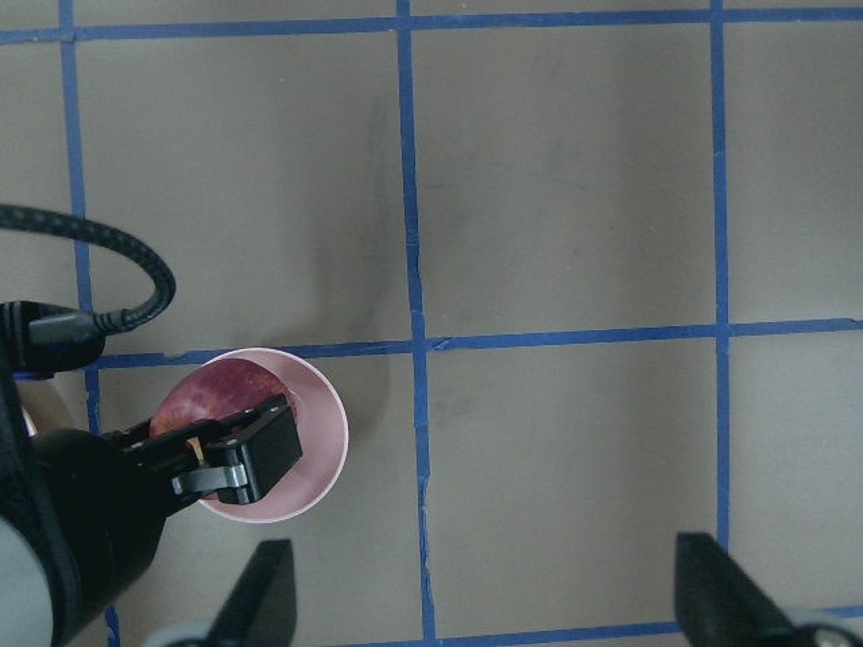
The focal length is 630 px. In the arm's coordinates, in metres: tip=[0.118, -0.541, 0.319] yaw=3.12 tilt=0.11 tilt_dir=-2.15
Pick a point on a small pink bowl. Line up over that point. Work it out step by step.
Small pink bowl: pixel (321, 421)
Where the gripper would land: (429, 397)
Gap right in the picture ≈ -0.081 m
Gap up in the picture ≈ -0.013 m
Picture right, in the arm's axes = (cos(yaw), sin(yaw)) = (cos(3.12), sin(3.12)) = (-1.000, 0.022)
Picture up, in the arm's axes = (-sin(yaw), cos(yaw)) = (-0.022, -1.000)
Move = gap right * picture right + gap up * picture up = -0.081 * (-1.000, 0.022) + (-0.013) * (-0.022, -1.000) = (0.081, 0.011) m
Target = tip + move = (0.118, -0.541) + (0.081, 0.011) = (0.199, -0.530) m
Length of the move = sqrt(0.081^2 + 0.011^2) = 0.082 m
Lined up before moving (within 0.02 m)? 0.082 >= 0.02, so no
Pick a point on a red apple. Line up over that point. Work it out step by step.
Red apple: pixel (225, 387)
Where the gripper would land: (429, 397)
Gap right in the picture ≈ -0.123 m
Gap up in the picture ≈ 0.023 m
Picture right, in the arm's axes = (cos(yaw), sin(yaw)) = (cos(3.12), sin(3.12)) = (-1.000, 0.022)
Picture up, in the arm's axes = (-sin(yaw), cos(yaw)) = (-0.022, -1.000)
Move = gap right * picture right + gap up * picture up = -0.123 * (-1.000, 0.022) + 0.023 * (-0.022, -1.000) = (0.122, -0.026) m
Target = tip + move = (0.118, -0.541) + (0.122, -0.026) = (0.240, -0.567) m
Length of the move = sqrt(0.122^2 + (-0.026)^2) = 0.125 m
Lined up before moving (within 0.02 m)? 0.125 >= 0.02, so no
